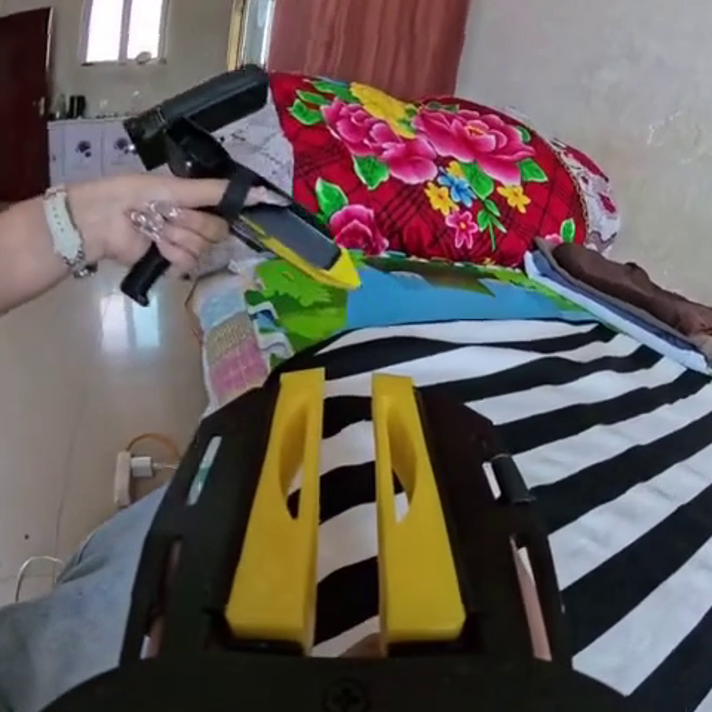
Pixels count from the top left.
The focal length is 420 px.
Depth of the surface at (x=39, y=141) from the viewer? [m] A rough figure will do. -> The camera's distance to the surface at (x=39, y=141) comes out to 3.6 metres.
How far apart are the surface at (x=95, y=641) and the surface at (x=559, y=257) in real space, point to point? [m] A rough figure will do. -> From the surface at (x=95, y=641) to the surface at (x=559, y=257) it is 1.1 metres.
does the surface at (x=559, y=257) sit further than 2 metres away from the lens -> No
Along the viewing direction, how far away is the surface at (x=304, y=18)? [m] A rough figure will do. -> In this image, the depth of the surface at (x=304, y=18) is roughly 1.3 metres.
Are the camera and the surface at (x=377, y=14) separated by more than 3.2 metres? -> No
